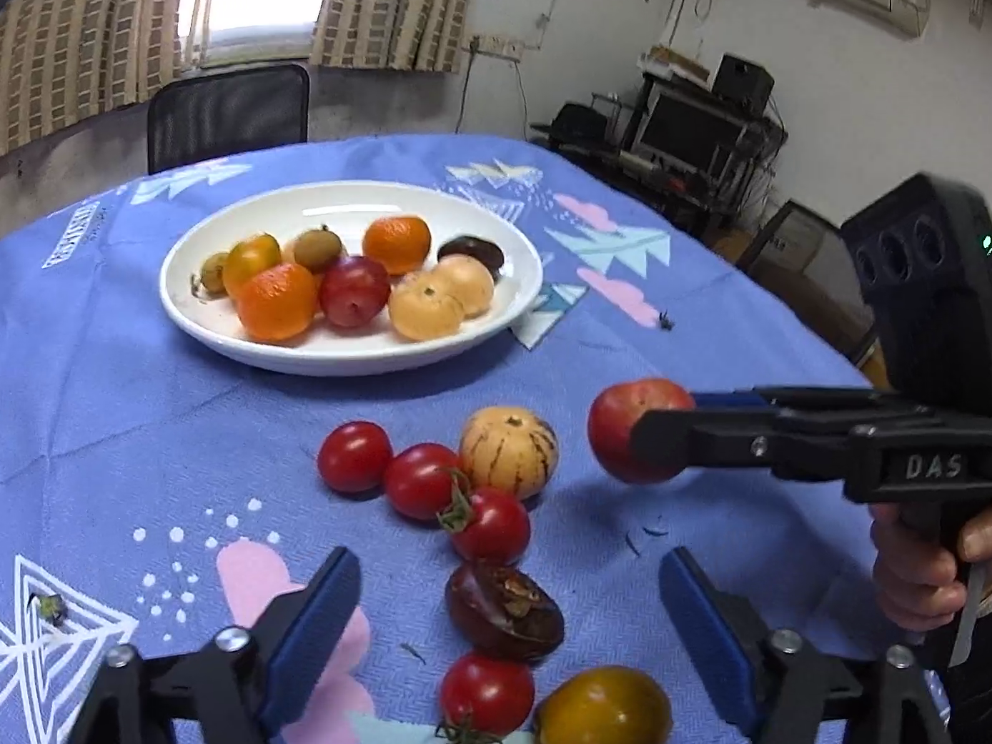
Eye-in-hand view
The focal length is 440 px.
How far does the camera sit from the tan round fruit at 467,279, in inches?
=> roughly 9.7 in
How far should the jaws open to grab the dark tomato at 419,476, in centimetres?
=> roughly 2.7 cm
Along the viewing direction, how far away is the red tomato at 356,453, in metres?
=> roughly 0.164 m
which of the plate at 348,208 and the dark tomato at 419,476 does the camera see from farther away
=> the plate
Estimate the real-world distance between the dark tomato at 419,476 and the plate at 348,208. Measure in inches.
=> roughly 11.2 in
